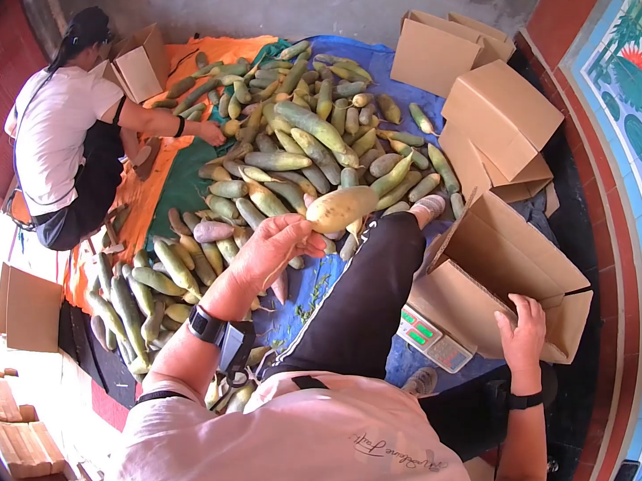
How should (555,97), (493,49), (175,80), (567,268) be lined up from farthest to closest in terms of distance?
(175,80)
(493,49)
(555,97)
(567,268)

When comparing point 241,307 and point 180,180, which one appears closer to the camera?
point 241,307

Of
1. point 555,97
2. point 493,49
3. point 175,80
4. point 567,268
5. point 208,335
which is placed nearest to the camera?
point 208,335

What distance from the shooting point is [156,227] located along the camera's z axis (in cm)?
90.8

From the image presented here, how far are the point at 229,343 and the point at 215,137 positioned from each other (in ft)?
2.878

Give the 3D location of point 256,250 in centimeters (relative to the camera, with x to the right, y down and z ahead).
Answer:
(-7.6, 1.2, 31.5)

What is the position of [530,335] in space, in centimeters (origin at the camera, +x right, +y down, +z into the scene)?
(31.7, 15.2, 31.1)

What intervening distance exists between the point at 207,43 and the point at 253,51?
1.389 feet

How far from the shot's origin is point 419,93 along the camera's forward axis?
1.105 metres

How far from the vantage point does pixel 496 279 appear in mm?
620

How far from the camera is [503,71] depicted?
677mm

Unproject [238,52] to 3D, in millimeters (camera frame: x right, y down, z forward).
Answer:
(-502, -1049, 1235)

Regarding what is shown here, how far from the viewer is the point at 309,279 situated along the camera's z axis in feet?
2.794

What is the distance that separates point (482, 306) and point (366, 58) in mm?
1350

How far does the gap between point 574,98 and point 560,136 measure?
183 mm

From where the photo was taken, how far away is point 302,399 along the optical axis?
0.889ft

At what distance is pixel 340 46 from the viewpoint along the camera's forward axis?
50.24 inches

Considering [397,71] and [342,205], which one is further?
[397,71]

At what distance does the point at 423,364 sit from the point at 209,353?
681 millimetres

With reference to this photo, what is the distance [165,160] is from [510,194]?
144.5 cm

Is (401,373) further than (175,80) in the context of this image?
No

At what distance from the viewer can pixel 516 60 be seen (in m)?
0.960

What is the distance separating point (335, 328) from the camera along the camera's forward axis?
43.3 centimetres
